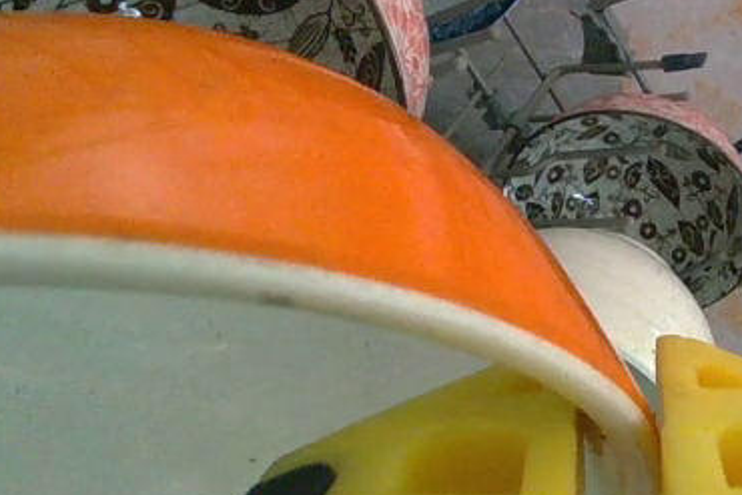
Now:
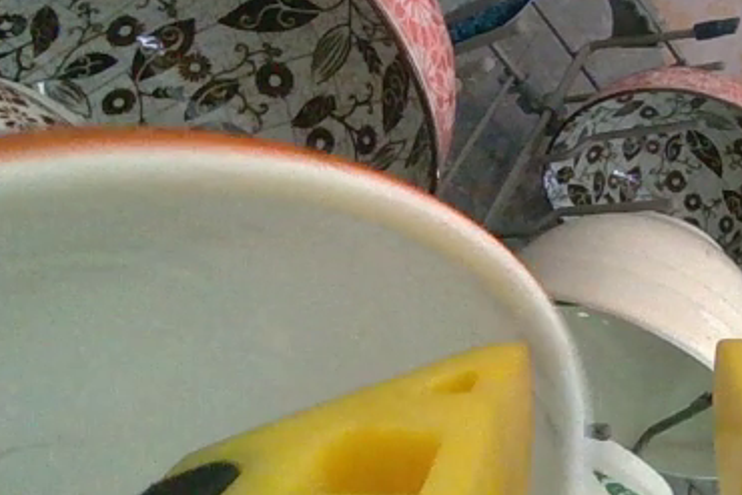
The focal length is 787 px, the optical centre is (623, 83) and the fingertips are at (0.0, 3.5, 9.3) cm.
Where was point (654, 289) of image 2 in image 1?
[603, 300]
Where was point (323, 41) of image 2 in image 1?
[302, 28]
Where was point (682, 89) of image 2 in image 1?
[646, 114]
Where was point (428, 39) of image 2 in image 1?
[407, 23]
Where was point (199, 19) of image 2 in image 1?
out of view
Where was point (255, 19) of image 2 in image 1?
[236, 0]
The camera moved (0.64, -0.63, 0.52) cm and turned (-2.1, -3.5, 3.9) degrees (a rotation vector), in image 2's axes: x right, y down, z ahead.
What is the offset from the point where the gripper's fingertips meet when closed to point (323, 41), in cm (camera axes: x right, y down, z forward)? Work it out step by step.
Match in image 1: (302, 28)
Lens distortion: small
With the camera's turn undone = (302, 28) rotated by (2.1, 3.5, -3.9) degrees = (352, 20)
Disparity in x = 352 − 323 = 29 px
Pixels from centre = 352 − 623 = -271 px
Depth = (focal length × move right − pixels from centre × move ahead) / disparity = (787 × 0.64 − (-271) × 0.52) / 29 = (503.68 − (-140.92)) / 29 = 644.6 / 29 = 22.2 cm
Right of the camera = (x − centre x) × depth / focal length = (323 − 623) × 22.2 / 787 = -8.5 cm
Down from the camera = (y − centre y) × depth / focal length = (41 − 83) × 22.2 / 787 = -1.2 cm
From the fingertips = (right, down, depth) − fingertips = (-8.5, -1.2, 22.2) − (0.0, 3.5, 9.3) = (-8.5, -4.7, 12.9) cm
Would the fingertips close on that exact spot? no
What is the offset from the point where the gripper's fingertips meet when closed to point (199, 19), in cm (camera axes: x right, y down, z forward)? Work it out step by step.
Match in image 1: out of view, so can't triangulate
Depth ≈ 21.8 cm
Right of the camera ≈ -11.9 cm
Down from the camera ≈ -1.8 cm
From the fingertips = (right, down, depth) − fingertips = (-11.9, -1.8, 21.8) − (0.0, 3.5, 9.3) = (-11.9, -5.3, 12.5) cm
Would the fingertips close on that exact spot? no
